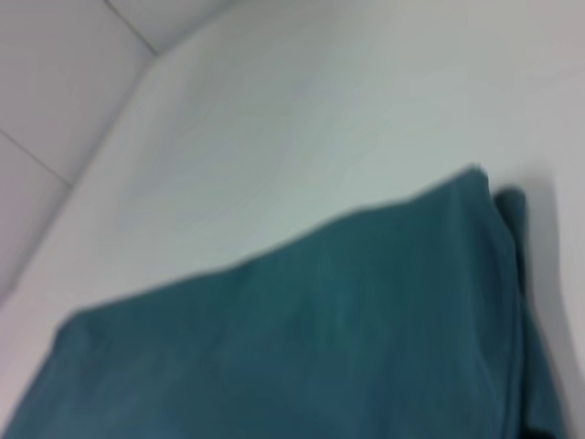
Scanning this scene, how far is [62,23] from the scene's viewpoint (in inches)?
41.32

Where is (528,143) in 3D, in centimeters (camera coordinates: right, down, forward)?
(14.5, -4.9, 34.9)

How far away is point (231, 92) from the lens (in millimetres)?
778

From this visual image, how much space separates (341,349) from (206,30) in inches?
35.32

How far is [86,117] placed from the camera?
1067mm

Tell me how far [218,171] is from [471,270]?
38.9 cm

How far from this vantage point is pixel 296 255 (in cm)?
43.5

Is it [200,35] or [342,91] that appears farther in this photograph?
[200,35]

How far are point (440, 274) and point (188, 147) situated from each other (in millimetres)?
509

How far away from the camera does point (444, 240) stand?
1.112 ft

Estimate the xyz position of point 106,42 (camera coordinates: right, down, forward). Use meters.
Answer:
(-0.383, -0.360, 1.121)

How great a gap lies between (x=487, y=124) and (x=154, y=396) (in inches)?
12.82

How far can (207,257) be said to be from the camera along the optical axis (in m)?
0.532

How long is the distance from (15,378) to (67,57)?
634 millimetres

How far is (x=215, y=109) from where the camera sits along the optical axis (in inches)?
30.66

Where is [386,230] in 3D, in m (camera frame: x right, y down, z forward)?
(0.061, 0.006, 0.383)

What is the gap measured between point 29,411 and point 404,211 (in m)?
0.425

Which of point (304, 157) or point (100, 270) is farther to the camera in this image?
point (100, 270)

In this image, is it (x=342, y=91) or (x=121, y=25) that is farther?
(x=121, y=25)

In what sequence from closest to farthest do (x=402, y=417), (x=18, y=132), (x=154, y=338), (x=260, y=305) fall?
(x=402, y=417), (x=260, y=305), (x=154, y=338), (x=18, y=132)

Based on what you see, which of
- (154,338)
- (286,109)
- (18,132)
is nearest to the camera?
(154,338)

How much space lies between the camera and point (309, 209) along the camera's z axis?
0.465 meters

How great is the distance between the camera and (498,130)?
374mm
